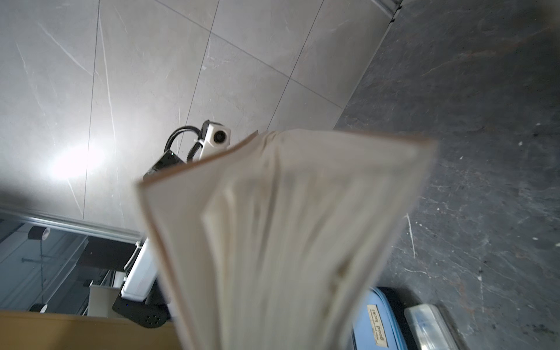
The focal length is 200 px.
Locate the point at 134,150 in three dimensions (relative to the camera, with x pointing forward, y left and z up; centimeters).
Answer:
(63.9, 44.0, 7.6)

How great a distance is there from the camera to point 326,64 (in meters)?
0.610

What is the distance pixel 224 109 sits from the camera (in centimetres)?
62.6

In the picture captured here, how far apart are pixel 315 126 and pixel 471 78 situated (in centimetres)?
41.7

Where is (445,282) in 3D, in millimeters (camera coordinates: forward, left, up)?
(271, -244, -139)

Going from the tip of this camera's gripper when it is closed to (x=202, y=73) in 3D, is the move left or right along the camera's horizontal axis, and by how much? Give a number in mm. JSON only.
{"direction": "left", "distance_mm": 194}

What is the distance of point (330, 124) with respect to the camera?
69.8cm

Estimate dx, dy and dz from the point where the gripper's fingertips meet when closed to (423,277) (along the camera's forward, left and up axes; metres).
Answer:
(0.201, -0.234, -0.095)

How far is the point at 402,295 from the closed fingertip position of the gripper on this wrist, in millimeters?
335

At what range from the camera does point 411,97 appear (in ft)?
1.321

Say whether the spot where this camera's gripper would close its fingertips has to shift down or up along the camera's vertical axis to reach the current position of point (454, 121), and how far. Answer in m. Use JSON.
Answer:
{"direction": "up", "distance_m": 0.132}

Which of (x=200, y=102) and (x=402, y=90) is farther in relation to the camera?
(x=200, y=102)

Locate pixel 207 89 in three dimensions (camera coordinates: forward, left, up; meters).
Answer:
(0.592, 0.188, 0.241)

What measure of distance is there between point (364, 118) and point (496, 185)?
0.302 m

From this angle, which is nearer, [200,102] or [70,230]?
[200,102]

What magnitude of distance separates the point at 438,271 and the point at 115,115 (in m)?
0.820

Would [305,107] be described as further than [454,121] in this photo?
Yes

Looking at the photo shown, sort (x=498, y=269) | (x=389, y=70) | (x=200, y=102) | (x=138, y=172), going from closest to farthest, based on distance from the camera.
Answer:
1. (x=498, y=269)
2. (x=389, y=70)
3. (x=200, y=102)
4. (x=138, y=172)

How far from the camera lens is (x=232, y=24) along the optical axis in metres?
0.528

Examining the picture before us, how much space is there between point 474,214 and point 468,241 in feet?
0.117

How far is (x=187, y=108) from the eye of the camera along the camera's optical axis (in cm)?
60.7

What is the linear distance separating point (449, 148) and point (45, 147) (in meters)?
1.010

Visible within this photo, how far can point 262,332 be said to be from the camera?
2.44 inches

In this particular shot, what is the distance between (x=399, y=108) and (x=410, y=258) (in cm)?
28.4

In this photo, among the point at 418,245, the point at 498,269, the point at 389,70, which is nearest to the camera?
the point at 498,269

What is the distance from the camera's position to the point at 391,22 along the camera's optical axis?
1.744 ft

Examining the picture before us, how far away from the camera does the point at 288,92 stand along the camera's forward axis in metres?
0.633
